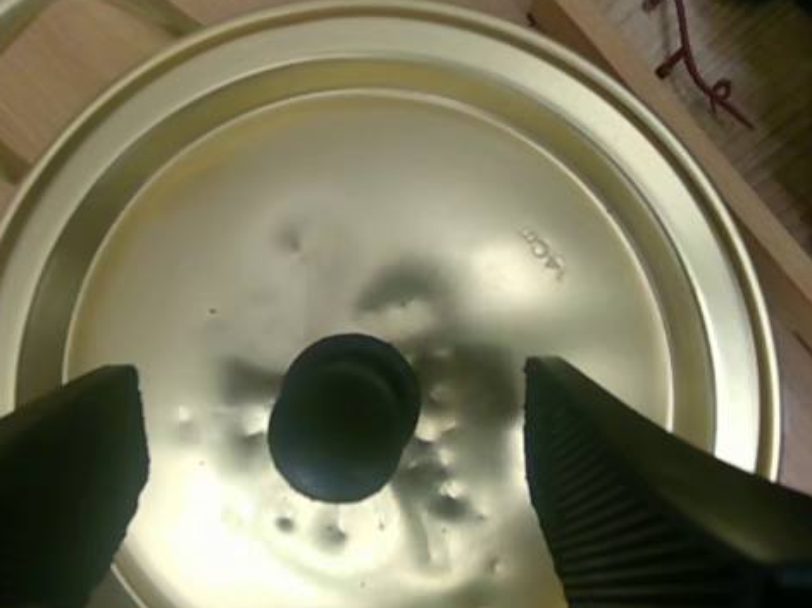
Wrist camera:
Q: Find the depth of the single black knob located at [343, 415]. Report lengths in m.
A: 0.113 metres
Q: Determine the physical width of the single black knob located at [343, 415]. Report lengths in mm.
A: 24 millimetres
